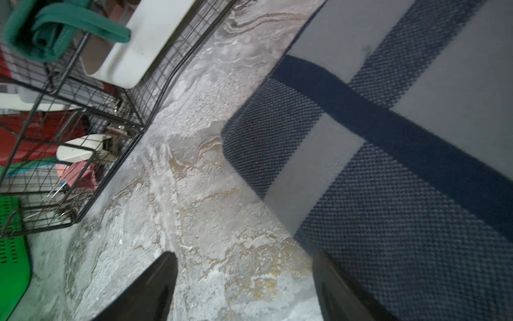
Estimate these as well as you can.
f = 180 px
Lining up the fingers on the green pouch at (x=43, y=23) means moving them 15 centimetres to the left and 11 centimetres up.
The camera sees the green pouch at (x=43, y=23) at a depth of 13 centimetres.
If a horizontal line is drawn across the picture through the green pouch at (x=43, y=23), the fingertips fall below it.
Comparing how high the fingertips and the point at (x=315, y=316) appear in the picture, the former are higher.
